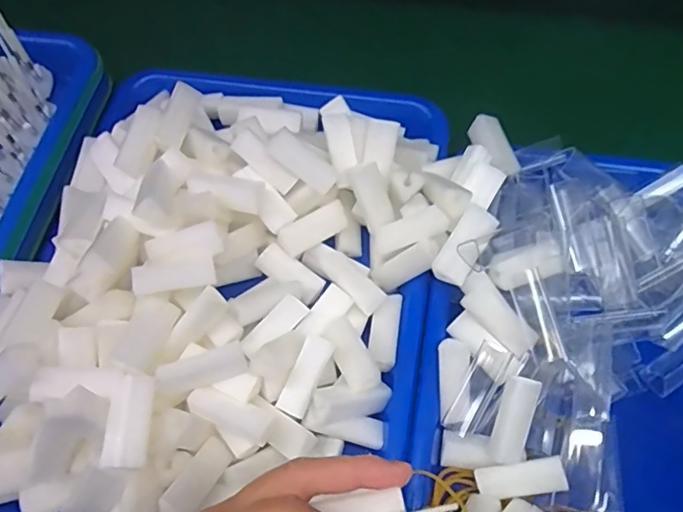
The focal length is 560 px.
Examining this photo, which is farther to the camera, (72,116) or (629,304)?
(72,116)

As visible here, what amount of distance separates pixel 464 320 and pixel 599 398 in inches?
3.49

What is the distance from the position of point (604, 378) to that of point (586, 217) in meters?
0.099

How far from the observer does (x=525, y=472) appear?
0.289m

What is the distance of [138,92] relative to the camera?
0.434 m

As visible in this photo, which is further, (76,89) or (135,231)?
(76,89)

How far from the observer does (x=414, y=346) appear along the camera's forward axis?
32.6 cm

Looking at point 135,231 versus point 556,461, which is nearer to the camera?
point 556,461

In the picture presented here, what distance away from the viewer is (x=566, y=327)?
0.326 metres

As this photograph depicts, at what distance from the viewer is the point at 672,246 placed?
1.124ft

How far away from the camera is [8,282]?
328 millimetres

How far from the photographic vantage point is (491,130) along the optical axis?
0.383 m

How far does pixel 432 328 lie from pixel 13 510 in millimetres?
255

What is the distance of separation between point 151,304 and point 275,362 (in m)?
0.079

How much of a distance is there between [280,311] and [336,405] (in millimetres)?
70

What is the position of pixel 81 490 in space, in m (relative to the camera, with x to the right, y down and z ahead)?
(-0.136, 0.123, 0.276)

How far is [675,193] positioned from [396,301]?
183 millimetres

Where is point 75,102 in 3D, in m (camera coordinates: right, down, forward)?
(-0.187, -0.107, 0.403)

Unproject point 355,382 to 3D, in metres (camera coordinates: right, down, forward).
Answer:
(0.008, 0.070, 0.302)

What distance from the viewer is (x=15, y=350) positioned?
0.894 ft

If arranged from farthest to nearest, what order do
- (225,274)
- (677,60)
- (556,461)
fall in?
(677,60)
(225,274)
(556,461)

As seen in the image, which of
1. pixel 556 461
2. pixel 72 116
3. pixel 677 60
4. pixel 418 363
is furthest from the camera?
pixel 677 60

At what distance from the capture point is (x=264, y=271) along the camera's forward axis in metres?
0.367
